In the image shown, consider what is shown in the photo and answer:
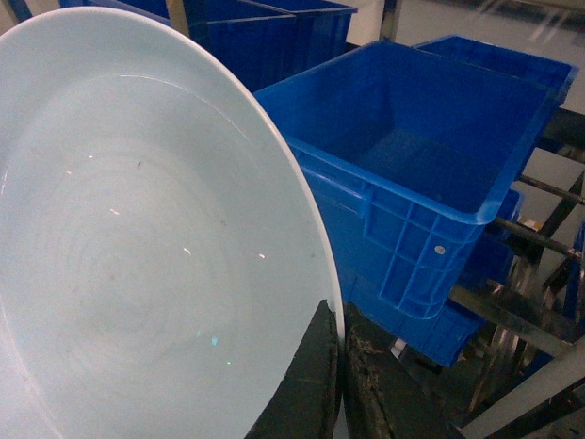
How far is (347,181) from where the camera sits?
0.393 metres

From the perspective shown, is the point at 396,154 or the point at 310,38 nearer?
the point at 396,154

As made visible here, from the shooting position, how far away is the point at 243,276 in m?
0.115

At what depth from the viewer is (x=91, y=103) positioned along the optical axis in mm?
129

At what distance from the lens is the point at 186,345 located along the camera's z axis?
128 millimetres

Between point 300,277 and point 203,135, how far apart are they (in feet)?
0.169

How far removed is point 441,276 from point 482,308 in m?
0.167

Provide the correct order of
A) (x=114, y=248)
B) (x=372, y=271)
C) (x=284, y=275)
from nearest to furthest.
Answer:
1. (x=284, y=275)
2. (x=114, y=248)
3. (x=372, y=271)

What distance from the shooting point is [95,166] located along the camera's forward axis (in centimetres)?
13.5

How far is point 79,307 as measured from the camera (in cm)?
14.3

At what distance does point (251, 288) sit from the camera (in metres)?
0.114

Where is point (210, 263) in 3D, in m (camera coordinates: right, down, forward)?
(-0.026, 0.014, 0.120)

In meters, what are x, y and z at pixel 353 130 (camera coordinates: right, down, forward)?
(0.128, -0.186, 0.789)

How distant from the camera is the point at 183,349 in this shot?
12.9 cm

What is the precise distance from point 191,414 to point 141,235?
0.063m

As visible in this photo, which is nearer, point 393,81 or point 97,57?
point 97,57

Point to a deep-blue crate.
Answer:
(417, 172)

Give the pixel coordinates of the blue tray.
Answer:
[337, 239]

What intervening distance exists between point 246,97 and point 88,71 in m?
0.066
